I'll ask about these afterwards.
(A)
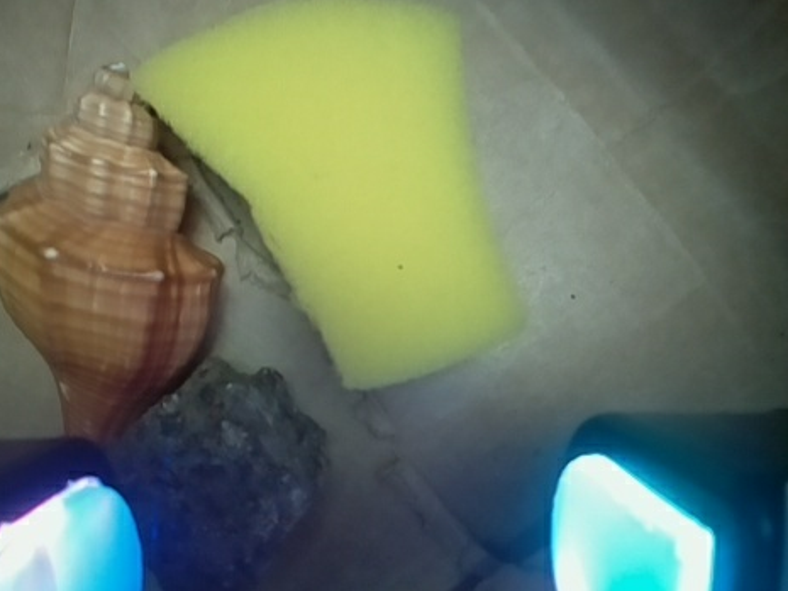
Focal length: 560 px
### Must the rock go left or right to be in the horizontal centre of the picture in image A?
right

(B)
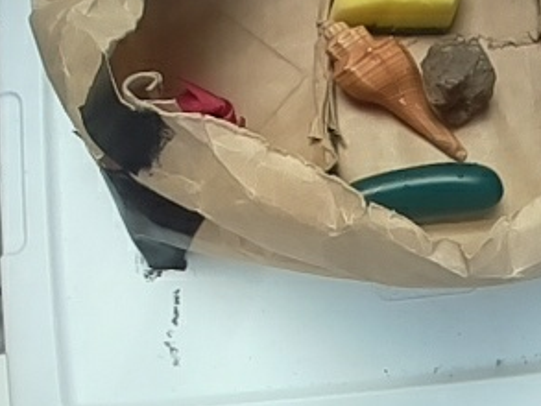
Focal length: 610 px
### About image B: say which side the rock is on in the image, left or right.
right

